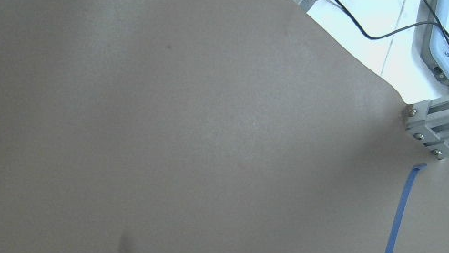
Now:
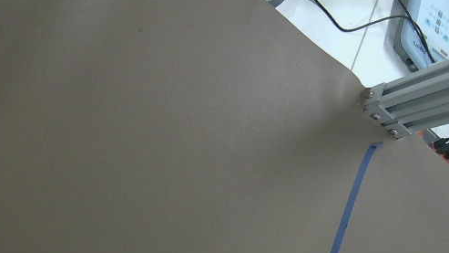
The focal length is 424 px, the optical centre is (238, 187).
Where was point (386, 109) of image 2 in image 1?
[432, 129]
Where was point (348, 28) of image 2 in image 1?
[376, 36]
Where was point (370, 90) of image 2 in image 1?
[412, 108]
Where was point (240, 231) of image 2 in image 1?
out of view
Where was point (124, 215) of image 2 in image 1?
out of view
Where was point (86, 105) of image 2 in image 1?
[112, 136]
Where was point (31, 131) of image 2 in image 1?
[49, 170]
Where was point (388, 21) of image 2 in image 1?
[415, 27]
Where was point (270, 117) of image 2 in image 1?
[311, 140]
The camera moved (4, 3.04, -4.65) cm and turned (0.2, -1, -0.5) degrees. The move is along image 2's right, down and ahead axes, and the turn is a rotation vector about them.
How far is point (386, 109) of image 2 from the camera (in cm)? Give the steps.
Match in image 1: (432, 129)
Lens distortion: small
With the camera's turn undone = (432, 129) rotated by (-0.2, 1, 0.5) degrees = (441, 132)
Shift in x = 441 - 386 = 55 px
Pixels from centre = 441 - 238 = 203 px
Depth = (focal length * move right - pixels from centre * move ahead) / shift = (424 * 4 - 203 * (-4.65)) / 55 = (1696 - (-943.95)) / 55 = 2639.95 / 55 = 48.0 cm
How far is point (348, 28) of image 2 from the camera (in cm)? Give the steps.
Match in image 1: (376, 36)
Lens distortion: small
With the camera's turn undone = (376, 36) rotated by (-0.2, 1, 0.5) degrees = (385, 38)
Shift in x = 385 - 348 = 37 px
Pixels from centre = 385 - 238 = 147 px
Depth = (focal length * move right - pixels from centre * move ahead) / shift = (424 * 4 - 147 * (-4.65)) / 37 = (1696 - (-683.55)) / 37 = 2379.55 / 37 = 64.3 cm
